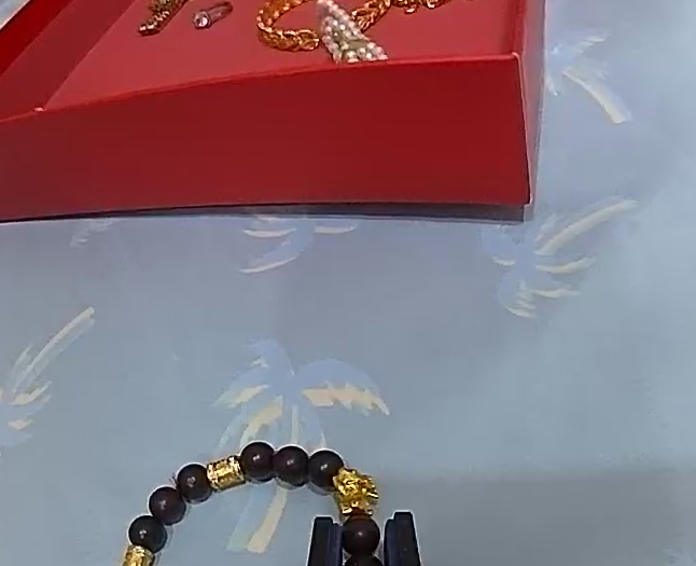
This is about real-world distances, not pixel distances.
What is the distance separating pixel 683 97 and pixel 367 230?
0.121m

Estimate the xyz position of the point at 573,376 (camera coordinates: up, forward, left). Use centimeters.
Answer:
(-2.1, 14.7, -5.2)

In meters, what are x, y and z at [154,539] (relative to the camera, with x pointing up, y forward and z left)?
(-0.055, 0.134, 0.043)

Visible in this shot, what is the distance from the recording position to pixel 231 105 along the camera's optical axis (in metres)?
0.176

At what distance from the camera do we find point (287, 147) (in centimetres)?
18.4

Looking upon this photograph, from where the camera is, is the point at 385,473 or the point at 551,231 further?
the point at 551,231

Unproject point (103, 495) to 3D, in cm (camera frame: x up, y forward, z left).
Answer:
(-5.0, 14.8, 6.0)

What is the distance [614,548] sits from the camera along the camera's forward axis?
116mm

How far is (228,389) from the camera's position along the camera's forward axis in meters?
0.164

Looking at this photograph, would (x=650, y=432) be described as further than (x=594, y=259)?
No

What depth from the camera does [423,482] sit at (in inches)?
5.36

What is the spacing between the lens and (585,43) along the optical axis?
9.19 inches

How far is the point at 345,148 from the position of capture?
0.180 metres

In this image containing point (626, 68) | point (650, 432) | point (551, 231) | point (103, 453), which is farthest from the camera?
point (626, 68)

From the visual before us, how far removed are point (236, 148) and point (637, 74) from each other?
0.469 feet

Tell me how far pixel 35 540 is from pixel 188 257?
0.321 ft

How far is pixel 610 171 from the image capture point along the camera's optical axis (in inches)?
7.57

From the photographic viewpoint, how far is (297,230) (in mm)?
203

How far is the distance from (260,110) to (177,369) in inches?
2.85

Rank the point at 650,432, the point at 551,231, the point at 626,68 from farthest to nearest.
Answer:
the point at 626,68
the point at 551,231
the point at 650,432

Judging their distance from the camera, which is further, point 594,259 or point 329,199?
point 329,199

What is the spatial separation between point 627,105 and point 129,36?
0.253 meters

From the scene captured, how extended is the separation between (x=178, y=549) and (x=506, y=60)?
5.19 inches
